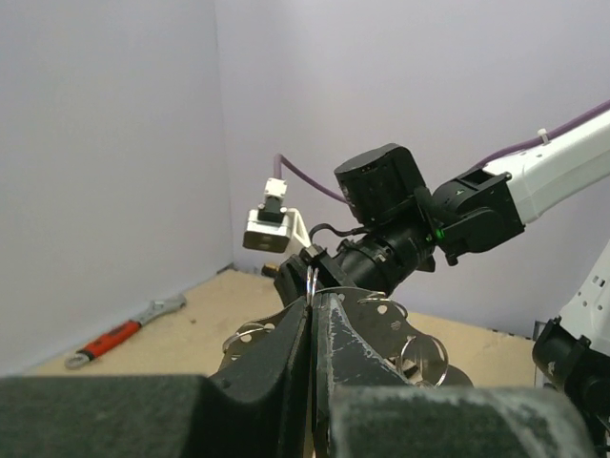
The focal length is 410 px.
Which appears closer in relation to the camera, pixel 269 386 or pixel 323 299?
pixel 269 386

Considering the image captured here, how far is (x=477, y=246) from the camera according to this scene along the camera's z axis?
1.151ft

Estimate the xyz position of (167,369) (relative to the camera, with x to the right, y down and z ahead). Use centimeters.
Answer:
(-21.7, 22.3, 66.7)

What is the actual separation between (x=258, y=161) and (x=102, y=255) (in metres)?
0.390

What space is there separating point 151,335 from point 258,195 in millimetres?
408

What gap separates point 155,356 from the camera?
69.3 cm

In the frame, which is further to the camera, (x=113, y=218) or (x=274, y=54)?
(x=274, y=54)

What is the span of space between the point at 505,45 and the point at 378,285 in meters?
0.531

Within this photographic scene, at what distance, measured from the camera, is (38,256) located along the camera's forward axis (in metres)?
0.696

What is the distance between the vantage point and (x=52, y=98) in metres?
0.677

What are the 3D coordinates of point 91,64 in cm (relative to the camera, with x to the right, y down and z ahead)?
(-35.6, -27.6, 71.9)

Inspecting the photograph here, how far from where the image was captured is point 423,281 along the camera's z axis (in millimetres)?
842

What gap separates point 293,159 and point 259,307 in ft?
1.091

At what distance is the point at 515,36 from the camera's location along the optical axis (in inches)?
25.06

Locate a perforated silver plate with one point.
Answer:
(378, 324)

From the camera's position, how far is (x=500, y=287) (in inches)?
29.87

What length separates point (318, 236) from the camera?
948mm

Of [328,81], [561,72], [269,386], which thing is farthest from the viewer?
[328,81]

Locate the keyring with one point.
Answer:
(312, 280)
